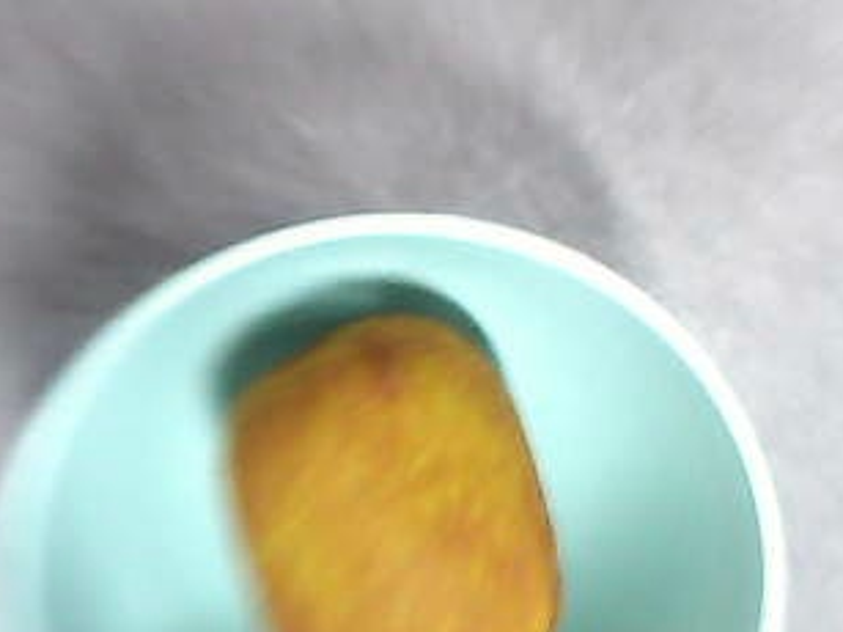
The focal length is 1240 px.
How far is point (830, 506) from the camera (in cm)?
24.7
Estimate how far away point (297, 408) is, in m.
0.197
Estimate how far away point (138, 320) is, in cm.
20.0
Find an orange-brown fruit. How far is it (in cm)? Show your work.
Location: (391, 501)
Edge pixels: (254, 561), (538, 485)
Apparent size = √((538 − 254)² + (561 − 485)²) = 294 px
True size ≈ 4.8 cm
Distance = focal length × true size ÷ apparent size = 1240 × 4.8 ÷ 294 = 20.2 cm
